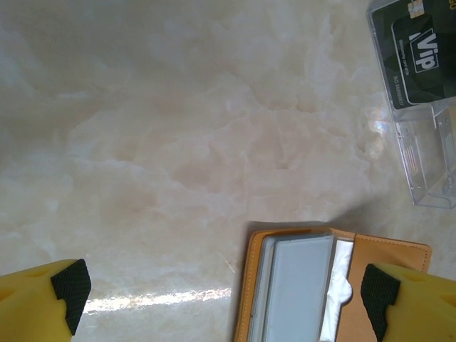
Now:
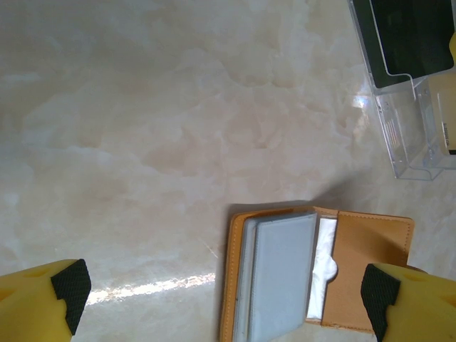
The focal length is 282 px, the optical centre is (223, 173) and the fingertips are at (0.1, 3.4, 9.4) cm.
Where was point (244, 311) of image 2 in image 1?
[258, 328]
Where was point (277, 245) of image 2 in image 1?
[294, 264]
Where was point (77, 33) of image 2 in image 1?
[122, 56]
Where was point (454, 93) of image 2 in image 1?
out of view
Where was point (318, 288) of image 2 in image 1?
[332, 310]
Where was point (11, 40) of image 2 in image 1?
[66, 62]
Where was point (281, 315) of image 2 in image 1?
[294, 335]
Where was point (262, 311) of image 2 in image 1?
[276, 330]
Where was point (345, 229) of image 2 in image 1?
[362, 253]
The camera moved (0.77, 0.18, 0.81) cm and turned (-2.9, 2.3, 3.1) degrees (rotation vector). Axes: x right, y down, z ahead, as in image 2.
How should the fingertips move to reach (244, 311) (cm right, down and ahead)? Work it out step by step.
Match in image 1: (258, 328)
Lens distortion: small
Corrected for the turn = (258, 328) rotated by (2.9, -2.3, -3.1) degrees = (253, 308)
Disparity in x = 253 - 244 = 9 px, too small to triangulate
Estimated depth ≈ 20.1 cm
Right of the camera ≈ 1.5 cm
Down from the camera ≈ 10.0 cm
From the fingertips = (right, down, depth) - fingertips = (1.5, 10.0, 20.1) - (0.1, 3.4, 9.4) = (1.4, 6.6, 10.7) cm
Between the fingers? no
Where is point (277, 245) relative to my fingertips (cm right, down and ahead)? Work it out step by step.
Match in image 1: (294, 264)
Lens distortion: small
Corrected for the turn = (294, 264) rotated by (2.9, -2.3, -3.1) degrees = (285, 244)
Disparity in x = 285 - 277 = 8 px, too small to triangulate
Estimated depth ≈ 20.0 cm
Right of the camera = (x - centre x) × depth / focal length = (277 - 223) × 20.0 / 282 = 3.8 cm
Down from the camera = (y - centre y) × depth / focal length = (245 - 173) × 20.0 / 282 = 5.1 cm
From the fingertips = (right, down, depth) - fingertips = (3.8, 5.1, 20.0) - (0.1, 3.4, 9.4) = (3.7, 1.7, 10.6) cm
Between the fingers? no
